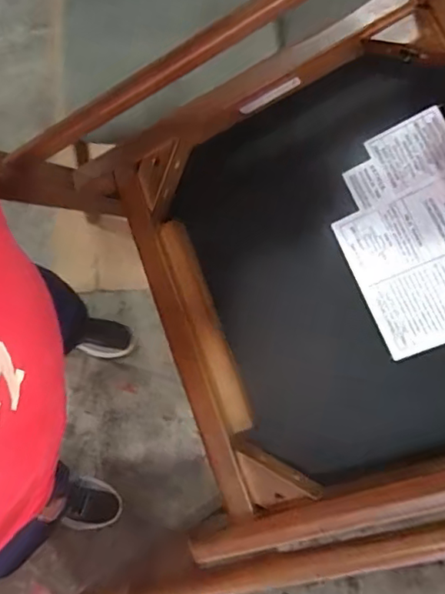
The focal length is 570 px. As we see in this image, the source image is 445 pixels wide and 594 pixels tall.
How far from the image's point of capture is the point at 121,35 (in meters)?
1.189

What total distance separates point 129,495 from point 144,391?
249 mm

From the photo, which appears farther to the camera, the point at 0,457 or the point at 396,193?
the point at 396,193

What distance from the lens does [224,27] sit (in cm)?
45.7

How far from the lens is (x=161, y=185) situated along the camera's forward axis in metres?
0.616

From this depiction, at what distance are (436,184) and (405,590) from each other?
113.3 cm

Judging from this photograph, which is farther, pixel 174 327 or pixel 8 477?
pixel 174 327

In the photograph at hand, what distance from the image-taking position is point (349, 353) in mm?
625

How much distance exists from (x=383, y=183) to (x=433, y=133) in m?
0.061

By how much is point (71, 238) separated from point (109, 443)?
0.536 metres

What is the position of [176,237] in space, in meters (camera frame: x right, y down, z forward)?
(-0.050, -0.065, 0.614)

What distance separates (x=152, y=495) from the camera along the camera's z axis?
4.630 ft

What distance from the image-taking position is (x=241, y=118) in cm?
59.6

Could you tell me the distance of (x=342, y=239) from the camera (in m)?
0.570

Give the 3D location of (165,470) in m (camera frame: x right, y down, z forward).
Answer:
(-0.139, 0.407, 1.391)

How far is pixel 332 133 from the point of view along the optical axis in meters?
0.586

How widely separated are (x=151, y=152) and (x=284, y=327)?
24.1 cm

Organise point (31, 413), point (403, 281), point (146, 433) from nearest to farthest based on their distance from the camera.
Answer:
point (31, 413) < point (403, 281) < point (146, 433)

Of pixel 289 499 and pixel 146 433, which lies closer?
pixel 289 499

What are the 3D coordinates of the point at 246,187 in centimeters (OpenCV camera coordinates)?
(2.5, -11.7, 61.0)

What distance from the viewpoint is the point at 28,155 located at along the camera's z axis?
538mm

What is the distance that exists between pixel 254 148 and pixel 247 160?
15 mm

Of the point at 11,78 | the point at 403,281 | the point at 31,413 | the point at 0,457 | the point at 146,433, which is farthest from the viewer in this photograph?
the point at 11,78
